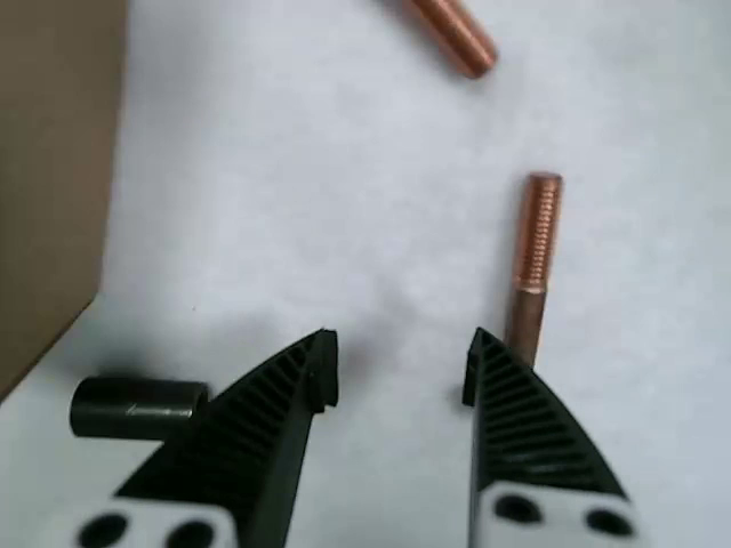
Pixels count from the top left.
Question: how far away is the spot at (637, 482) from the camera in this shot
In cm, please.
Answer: 19.6 centimeters

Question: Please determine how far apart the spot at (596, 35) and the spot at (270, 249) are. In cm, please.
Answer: 10.3 centimeters

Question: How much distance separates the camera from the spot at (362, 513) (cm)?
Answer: 19.7 centimeters

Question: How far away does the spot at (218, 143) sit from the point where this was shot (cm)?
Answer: 13.7 centimeters

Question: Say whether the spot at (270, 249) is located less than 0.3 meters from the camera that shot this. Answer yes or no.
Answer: yes

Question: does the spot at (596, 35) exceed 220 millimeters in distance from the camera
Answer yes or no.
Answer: no

